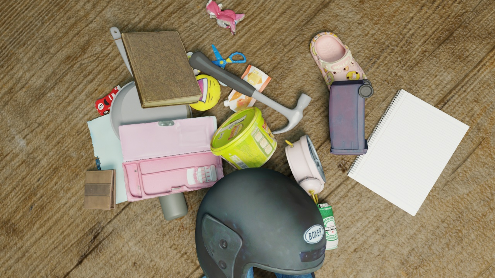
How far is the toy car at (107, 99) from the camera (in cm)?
94.7
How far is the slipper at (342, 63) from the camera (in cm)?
84.9
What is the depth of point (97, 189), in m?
0.879
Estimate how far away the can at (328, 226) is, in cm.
81.4
